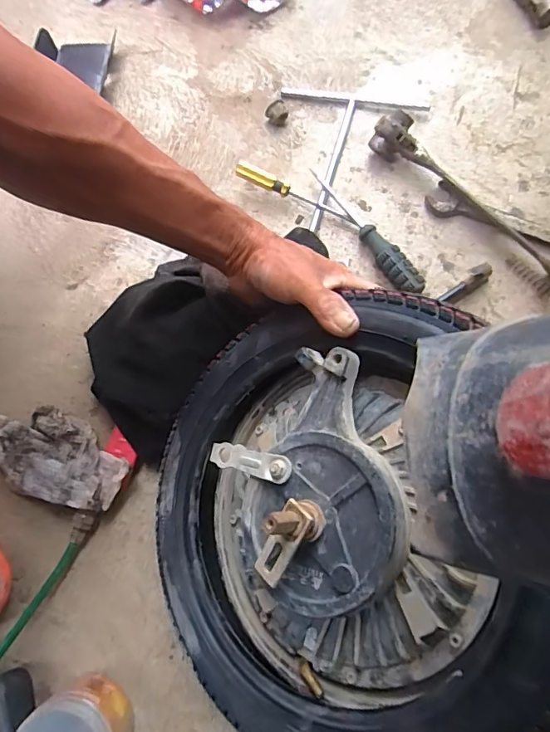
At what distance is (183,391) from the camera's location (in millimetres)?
462

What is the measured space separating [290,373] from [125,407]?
0.174 metres

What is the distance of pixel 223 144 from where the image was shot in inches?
23.99

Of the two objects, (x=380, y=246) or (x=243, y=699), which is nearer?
(x=243, y=699)

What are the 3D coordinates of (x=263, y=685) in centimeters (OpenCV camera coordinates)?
(-0.8, 23.5, 35.5)

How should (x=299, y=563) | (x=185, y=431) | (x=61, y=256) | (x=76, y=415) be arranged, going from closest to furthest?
1. (x=299, y=563)
2. (x=185, y=431)
3. (x=76, y=415)
4. (x=61, y=256)

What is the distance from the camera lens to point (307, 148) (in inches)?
23.49

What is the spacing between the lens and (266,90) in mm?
636

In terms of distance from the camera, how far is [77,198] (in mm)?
361

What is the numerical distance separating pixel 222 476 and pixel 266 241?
0.715 feet

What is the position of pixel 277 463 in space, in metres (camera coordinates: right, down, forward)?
(0.002, 0.073, 0.360)

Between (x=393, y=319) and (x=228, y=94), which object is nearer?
(x=393, y=319)

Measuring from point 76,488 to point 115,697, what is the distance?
0.195m

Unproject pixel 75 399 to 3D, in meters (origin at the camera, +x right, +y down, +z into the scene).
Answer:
(-0.219, 0.037, 0.531)

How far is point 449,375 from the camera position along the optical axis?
20.1 cm

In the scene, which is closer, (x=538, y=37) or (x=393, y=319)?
(x=393, y=319)

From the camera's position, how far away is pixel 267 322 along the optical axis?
0.423m

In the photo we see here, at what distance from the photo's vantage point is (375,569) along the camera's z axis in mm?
307

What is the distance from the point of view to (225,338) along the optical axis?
45.2 centimetres

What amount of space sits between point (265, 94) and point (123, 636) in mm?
657

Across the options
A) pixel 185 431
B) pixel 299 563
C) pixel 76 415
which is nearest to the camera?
pixel 299 563

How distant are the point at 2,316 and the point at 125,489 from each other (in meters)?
0.256

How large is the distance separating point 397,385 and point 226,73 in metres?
0.519
